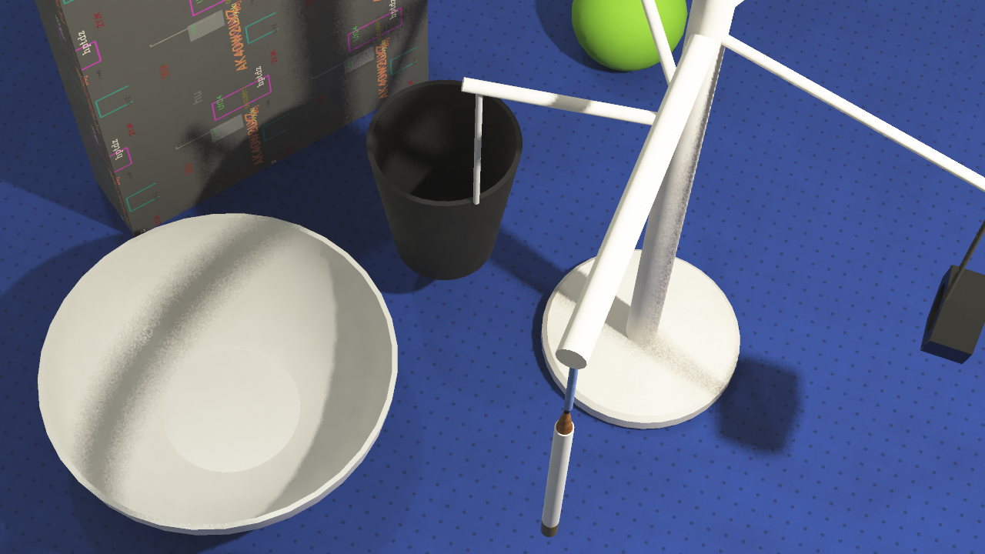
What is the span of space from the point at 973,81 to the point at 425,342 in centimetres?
42.1

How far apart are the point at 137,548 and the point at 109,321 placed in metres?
0.13

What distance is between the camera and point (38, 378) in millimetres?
845

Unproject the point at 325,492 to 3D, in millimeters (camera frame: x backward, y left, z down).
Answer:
(-821, 88, 115)

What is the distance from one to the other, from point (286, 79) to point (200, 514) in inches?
10.55

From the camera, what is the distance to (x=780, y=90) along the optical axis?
1.04m

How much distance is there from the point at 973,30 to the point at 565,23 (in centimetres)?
28.3

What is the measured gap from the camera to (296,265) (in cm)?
91.8

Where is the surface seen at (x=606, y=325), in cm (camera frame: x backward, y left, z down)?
(-92.8, -6.9, 2.9)

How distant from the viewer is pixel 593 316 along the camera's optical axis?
0.60 metres

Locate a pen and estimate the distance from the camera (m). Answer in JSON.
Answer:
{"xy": [557, 474], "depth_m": 0.697}

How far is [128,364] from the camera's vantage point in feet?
2.97

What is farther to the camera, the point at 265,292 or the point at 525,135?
the point at 525,135

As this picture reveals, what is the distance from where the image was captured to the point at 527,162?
1.00 m

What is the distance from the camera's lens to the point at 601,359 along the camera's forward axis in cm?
91.6

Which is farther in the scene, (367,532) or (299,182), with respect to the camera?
(299,182)

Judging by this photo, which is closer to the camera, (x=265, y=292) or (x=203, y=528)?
(x=203, y=528)

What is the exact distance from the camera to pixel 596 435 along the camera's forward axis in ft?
2.97

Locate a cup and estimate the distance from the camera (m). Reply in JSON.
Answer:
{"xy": [442, 169], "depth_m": 0.911}
